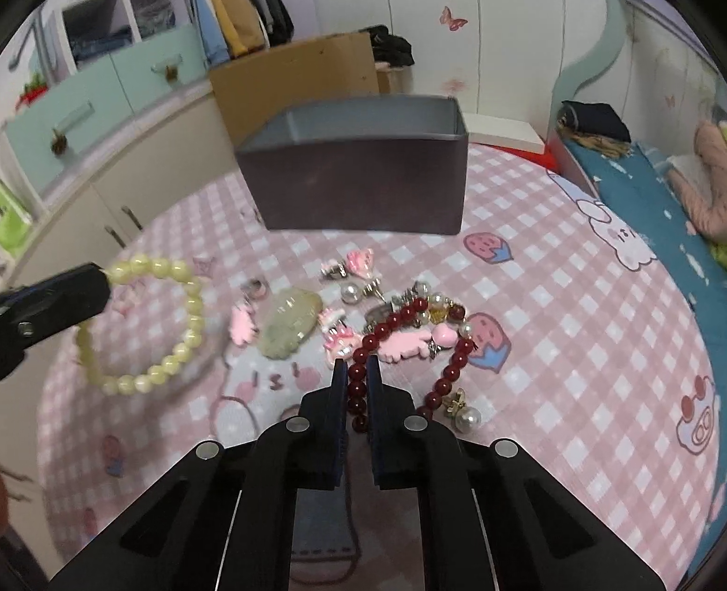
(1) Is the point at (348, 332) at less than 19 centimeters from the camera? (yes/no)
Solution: Yes.
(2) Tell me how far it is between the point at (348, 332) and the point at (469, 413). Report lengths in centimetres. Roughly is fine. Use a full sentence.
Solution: The actual distance between the point at (348, 332) and the point at (469, 413) is close to 7 centimeters.
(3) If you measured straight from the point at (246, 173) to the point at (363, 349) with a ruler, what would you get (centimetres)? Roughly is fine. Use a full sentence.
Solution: The point at (363, 349) lies at a distance from the point at (246, 173) of about 14 centimeters.
